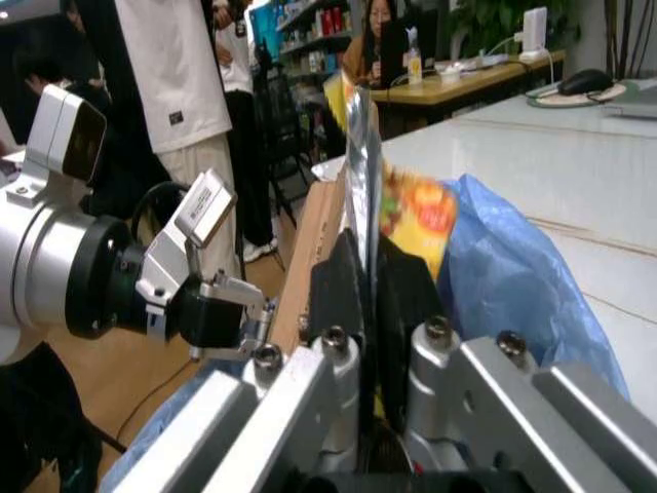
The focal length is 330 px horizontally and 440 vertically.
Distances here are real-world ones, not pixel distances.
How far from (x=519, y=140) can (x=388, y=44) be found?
1.24 m

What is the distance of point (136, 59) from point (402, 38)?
4.063 ft

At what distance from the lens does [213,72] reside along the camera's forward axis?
3.894 feet

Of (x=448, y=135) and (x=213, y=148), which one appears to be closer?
(x=448, y=135)

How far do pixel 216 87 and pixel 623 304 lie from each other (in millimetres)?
1221

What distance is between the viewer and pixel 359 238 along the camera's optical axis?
118 mm

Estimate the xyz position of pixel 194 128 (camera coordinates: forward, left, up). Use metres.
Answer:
(1.183, 0.471, 0.316)

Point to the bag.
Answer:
(513,268)

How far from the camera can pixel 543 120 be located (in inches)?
27.63

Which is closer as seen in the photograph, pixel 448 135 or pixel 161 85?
pixel 448 135

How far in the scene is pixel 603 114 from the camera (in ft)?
2.13

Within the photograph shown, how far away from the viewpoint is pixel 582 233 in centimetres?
36.4

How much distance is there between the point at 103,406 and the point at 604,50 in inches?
135.09

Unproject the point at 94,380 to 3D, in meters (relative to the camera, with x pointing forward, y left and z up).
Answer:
(1.711, 1.204, -0.518)

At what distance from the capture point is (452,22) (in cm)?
272.3

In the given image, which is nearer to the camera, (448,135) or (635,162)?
(635,162)

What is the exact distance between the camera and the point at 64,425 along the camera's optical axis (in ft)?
3.62

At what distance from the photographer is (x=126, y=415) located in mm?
1461
